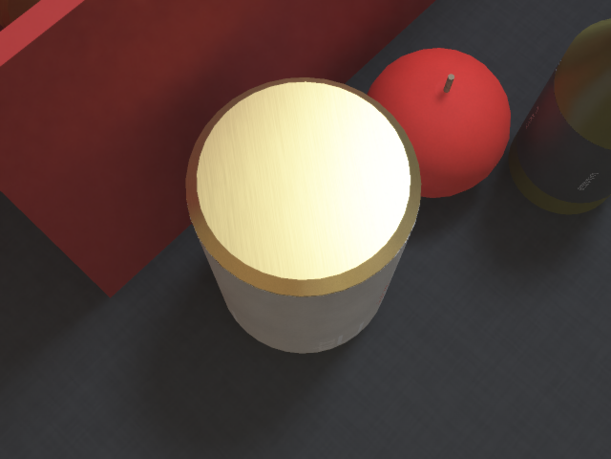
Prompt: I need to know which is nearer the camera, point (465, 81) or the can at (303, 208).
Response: the can at (303, 208)

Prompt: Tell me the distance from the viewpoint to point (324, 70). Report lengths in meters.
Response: 0.335 m

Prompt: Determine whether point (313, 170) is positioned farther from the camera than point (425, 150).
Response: no

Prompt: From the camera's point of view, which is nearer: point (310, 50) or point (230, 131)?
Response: point (230, 131)

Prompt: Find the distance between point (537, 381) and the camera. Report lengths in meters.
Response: 0.322 m

